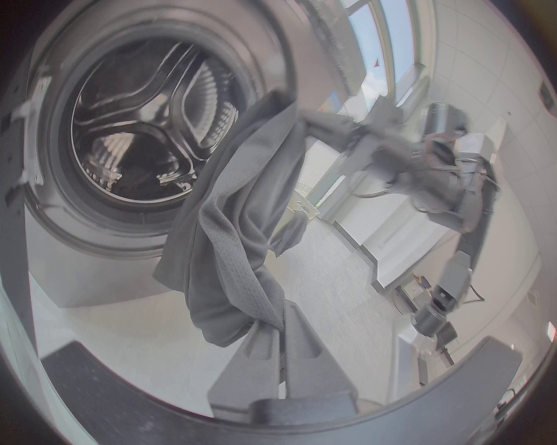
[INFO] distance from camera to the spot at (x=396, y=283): 1.453 metres
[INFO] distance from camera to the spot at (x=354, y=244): 2.292 metres
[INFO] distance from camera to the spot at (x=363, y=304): 1.103 metres
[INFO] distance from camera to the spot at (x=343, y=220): 2.301 metres
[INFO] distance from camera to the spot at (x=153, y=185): 0.320 metres
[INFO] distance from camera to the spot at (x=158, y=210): 0.271 metres
